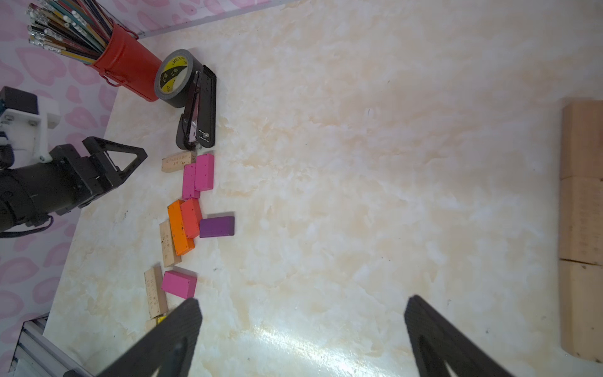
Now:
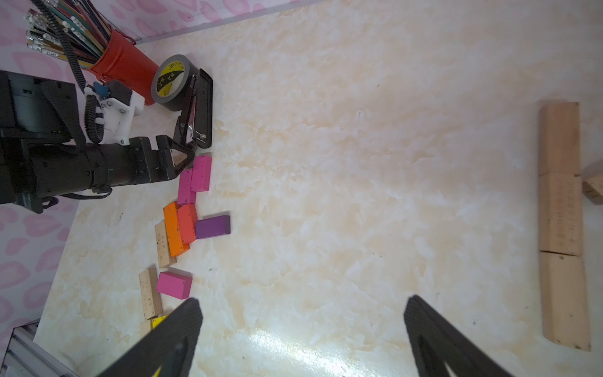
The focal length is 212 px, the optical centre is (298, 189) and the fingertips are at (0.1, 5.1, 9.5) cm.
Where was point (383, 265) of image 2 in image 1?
[392, 269]
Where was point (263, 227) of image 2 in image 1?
[268, 228]
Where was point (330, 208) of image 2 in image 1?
[337, 209]
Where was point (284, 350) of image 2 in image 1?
[289, 353]
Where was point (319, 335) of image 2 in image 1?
[325, 338]
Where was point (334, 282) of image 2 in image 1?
[341, 285]
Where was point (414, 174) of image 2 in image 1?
[426, 175]
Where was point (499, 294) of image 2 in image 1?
[514, 303]
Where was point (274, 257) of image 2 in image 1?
[279, 258]
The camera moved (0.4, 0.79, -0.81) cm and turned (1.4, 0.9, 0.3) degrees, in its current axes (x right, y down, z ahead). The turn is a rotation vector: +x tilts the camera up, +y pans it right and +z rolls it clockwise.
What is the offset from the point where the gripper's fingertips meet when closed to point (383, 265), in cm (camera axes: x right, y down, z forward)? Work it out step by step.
Match in image 1: (392, 269)
Lens distortion: small
With the camera's turn undone = (392, 269) rotated by (-1.4, -0.9, -0.3) degrees = (389, 274)
Disparity in y = 274 − 265 = 9 px, too small to triangulate
Depth ≈ 26.4 cm
Right of the camera ≈ 10.6 cm
Down from the camera ≈ 8.9 cm
Offset = (right, down, depth) − fingertips = (10.6, 8.9, 26.4) − (0.1, 5.1, 9.5) = (10.5, 3.8, 16.9) cm
Between the fingers? no
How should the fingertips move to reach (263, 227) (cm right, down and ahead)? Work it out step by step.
Match in image 1: (268, 228)
Lens distortion: small
With the camera's turn undone = (268, 228) rotated by (-1.4, -0.9, -0.3) degrees = (265, 234)
Disparity in y = 234 − 227 = 7 px, too small to triangulate
Depth ≈ 33.1 cm
Right of the camera ≈ -5.6 cm
Down from the camera ≈ 5.7 cm
Offset = (right, down, depth) − fingertips = (-5.6, 5.7, 33.1) − (0.1, 5.1, 9.5) = (-5.7, 0.6, 23.6) cm
Between the fingers? no
